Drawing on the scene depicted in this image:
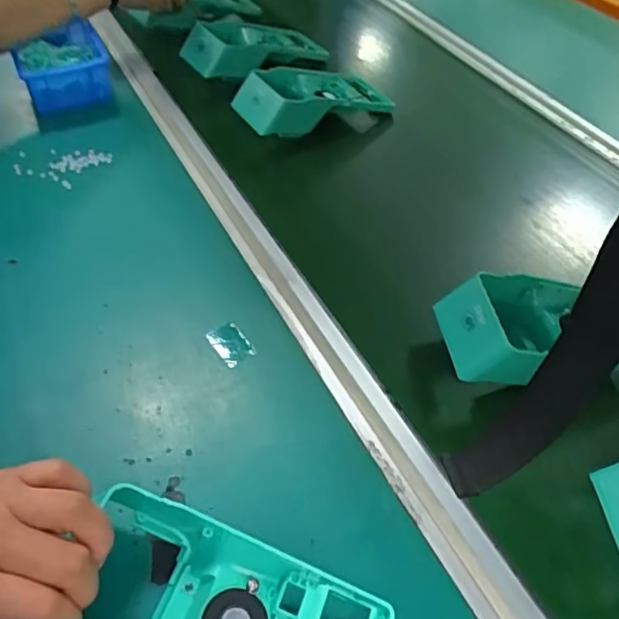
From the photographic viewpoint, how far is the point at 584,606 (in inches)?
13.78

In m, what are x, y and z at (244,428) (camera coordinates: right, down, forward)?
(-0.046, 0.084, 0.409)

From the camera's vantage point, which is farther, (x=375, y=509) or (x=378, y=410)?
(x=378, y=410)

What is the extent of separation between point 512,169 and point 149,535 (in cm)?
67.6

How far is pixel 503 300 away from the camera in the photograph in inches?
18.65

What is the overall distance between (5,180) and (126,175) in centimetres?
12.3

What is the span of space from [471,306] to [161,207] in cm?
33.2

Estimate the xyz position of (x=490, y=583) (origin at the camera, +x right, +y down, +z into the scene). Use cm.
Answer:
(10.9, 16.5, 34.7)

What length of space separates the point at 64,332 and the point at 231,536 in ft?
0.84

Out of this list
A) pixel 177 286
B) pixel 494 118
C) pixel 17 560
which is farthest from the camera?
pixel 494 118

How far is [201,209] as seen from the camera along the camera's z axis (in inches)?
22.87

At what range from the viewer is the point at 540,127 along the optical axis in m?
0.79

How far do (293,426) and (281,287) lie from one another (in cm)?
14.6

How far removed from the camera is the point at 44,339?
476 mm

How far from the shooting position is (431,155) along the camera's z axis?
2.437 feet

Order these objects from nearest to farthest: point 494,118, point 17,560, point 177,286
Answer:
point 17,560 < point 177,286 < point 494,118

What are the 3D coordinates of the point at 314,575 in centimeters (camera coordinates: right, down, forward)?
(0.3, 14.6, 31.7)

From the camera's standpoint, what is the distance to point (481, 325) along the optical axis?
1.381 ft

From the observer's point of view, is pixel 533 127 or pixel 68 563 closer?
pixel 68 563

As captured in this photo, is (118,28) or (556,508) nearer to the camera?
(556,508)

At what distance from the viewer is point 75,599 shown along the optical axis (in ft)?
0.93

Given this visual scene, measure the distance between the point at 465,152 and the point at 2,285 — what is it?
570 mm

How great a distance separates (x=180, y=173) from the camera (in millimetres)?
606
